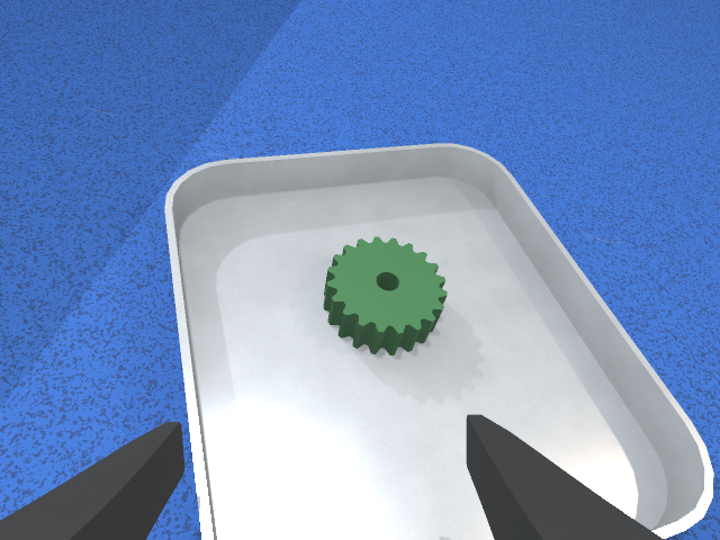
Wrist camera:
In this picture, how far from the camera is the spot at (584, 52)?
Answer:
Around 46.9 cm.
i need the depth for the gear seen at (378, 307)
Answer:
Around 22.0 cm.
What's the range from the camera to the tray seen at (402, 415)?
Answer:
Around 20.9 cm.
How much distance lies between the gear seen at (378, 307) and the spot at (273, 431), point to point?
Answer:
Around 6.6 cm.
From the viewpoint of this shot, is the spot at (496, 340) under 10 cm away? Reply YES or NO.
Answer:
NO.
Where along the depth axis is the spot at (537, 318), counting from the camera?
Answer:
Around 25.3 cm.
